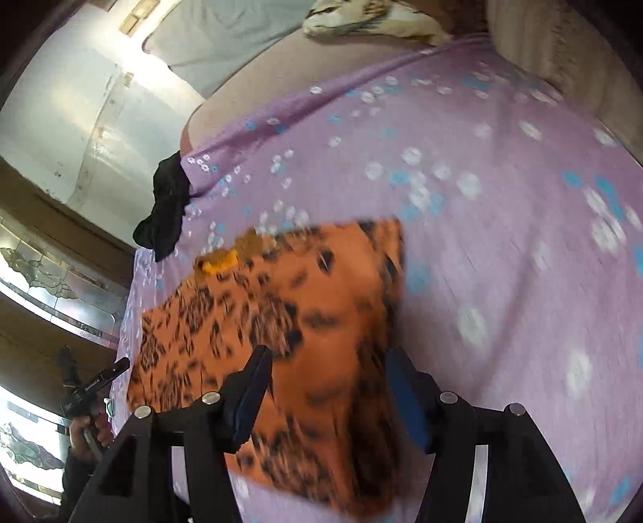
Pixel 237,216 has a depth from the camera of 41.4 cm.
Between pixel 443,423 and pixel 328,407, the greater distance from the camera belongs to pixel 328,407.
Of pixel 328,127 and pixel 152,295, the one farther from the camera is pixel 152,295.
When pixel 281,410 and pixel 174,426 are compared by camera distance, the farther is pixel 281,410.
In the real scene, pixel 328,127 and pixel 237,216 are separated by 23.0 cm, point to point.
